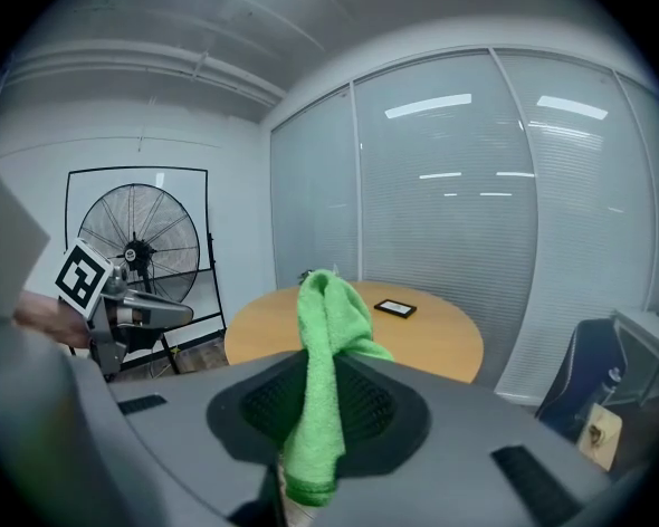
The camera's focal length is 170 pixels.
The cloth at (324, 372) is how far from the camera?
approximately 9.4 cm

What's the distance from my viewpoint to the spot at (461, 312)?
approximately 60.2 cm

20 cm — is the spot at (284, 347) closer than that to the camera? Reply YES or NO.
NO

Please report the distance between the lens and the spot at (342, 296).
approximately 11.5 cm

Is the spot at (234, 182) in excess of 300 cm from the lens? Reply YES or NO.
NO

